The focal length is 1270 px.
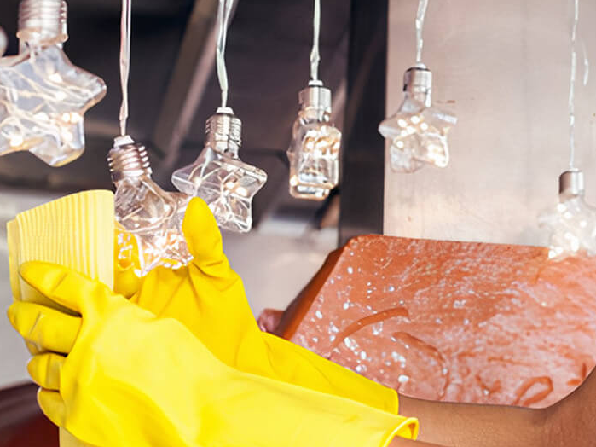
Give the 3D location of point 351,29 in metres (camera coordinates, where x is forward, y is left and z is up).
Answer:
(2.63, -0.11, 0.40)

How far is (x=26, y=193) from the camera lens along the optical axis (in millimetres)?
3464

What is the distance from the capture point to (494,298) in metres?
2.04

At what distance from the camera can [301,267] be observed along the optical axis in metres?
3.26

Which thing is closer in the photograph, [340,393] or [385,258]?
[340,393]

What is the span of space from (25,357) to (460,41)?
138cm

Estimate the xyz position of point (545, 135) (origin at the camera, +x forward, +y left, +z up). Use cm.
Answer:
(225, -44, 16)

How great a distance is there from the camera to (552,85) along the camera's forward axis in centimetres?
228

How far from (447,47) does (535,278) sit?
1.57 ft

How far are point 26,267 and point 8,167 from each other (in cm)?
244

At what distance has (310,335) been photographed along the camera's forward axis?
6.61 ft

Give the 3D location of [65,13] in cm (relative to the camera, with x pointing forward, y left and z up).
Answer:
(130, 23, 21)

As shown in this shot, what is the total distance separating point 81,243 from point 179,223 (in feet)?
1.92

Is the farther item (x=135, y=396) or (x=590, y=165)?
(x=590, y=165)

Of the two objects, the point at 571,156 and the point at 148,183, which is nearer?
the point at 148,183

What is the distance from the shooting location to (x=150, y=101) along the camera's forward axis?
11.6 ft

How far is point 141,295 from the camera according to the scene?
1.34 metres

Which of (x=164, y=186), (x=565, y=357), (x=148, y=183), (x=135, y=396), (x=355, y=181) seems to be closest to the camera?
(x=135, y=396)

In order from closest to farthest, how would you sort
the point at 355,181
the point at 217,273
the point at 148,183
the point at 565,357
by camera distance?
the point at 217,273 < the point at 148,183 < the point at 565,357 < the point at 355,181

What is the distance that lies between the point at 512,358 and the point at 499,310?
0.08 metres

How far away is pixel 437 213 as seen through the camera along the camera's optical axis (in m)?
2.20

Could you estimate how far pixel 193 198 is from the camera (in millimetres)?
1253

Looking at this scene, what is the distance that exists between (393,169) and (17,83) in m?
0.79
